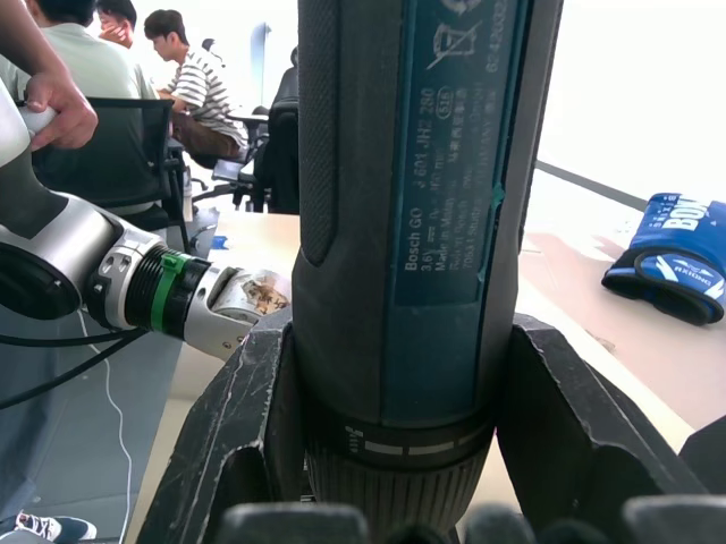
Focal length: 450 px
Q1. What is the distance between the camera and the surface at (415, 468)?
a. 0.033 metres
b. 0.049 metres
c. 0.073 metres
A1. c

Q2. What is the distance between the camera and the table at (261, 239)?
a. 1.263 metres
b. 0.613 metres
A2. b

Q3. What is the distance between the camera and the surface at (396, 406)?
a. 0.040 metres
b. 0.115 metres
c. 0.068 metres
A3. c

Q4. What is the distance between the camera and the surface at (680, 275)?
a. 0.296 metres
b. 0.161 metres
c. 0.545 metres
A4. c

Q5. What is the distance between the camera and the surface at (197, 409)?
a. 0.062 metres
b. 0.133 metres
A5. a

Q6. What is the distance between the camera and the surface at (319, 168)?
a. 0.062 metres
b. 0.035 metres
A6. a

